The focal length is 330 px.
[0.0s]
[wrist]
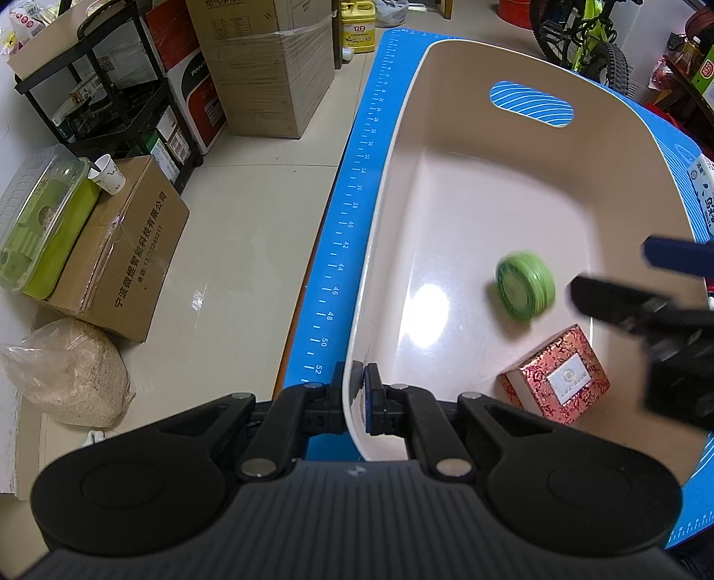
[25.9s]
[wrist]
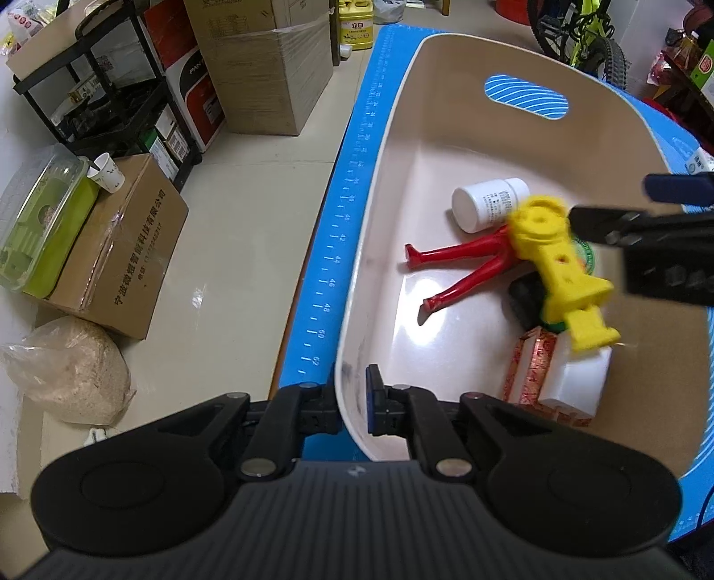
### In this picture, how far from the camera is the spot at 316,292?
Approx. 240 mm.

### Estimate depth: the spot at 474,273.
Approx. 228 mm.

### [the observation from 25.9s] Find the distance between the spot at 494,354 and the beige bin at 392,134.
Approx. 163 mm.

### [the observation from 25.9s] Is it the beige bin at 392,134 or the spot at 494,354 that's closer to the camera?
The beige bin at 392,134.

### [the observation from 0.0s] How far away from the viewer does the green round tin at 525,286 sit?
Approx. 209 mm.

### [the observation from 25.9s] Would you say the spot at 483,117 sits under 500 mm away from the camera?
Yes.

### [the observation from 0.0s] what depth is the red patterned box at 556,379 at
Approx. 177 mm.

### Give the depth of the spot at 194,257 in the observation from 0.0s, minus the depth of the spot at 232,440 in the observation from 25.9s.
709 mm.

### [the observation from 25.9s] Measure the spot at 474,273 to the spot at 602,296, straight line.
Approx. 94 mm.

